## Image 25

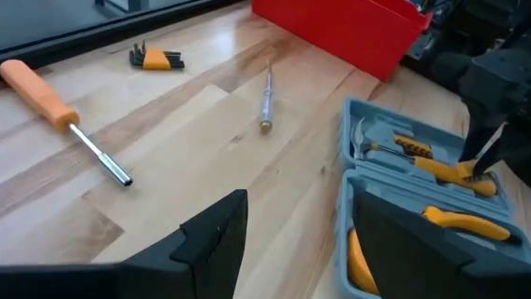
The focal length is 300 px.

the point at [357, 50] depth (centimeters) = 47.8
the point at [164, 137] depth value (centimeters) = 29.2
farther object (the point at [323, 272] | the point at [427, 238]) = point at [323, 272]
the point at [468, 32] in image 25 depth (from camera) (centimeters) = 48.2
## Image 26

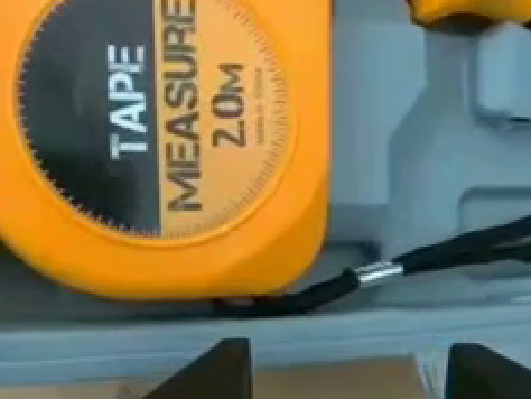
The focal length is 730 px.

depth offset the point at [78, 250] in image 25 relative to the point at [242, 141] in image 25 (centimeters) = -10.9
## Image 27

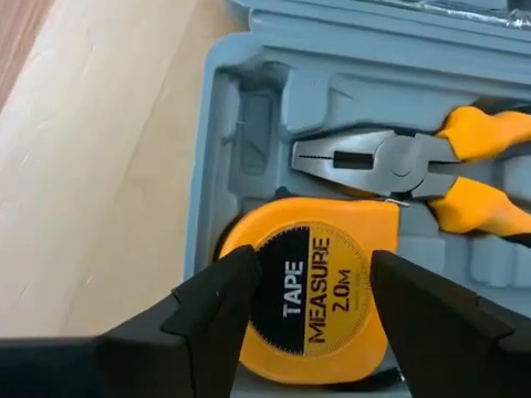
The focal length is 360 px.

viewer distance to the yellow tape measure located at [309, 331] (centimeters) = 10.1
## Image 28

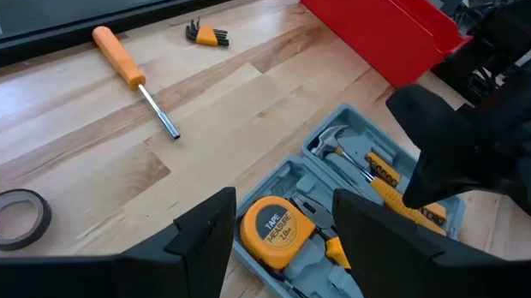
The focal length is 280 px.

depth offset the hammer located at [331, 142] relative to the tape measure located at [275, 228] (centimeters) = 8.8
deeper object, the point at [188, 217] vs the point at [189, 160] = point at [189, 160]
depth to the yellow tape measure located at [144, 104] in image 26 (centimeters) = 11.2
